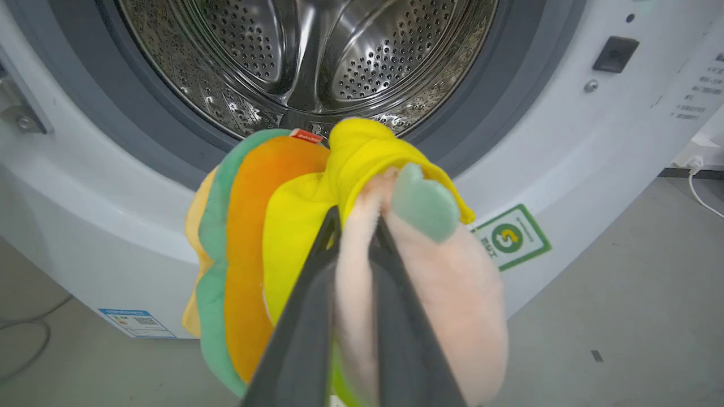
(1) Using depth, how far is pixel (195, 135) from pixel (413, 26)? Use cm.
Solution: 43.2
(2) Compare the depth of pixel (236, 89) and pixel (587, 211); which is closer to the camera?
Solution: pixel (587, 211)
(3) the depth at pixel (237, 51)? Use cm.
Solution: 51.5
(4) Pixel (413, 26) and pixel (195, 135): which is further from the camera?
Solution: pixel (413, 26)
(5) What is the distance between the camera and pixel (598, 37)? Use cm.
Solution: 17.0
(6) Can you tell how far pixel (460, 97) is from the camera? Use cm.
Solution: 24.5
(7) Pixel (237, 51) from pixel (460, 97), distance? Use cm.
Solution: 45.9
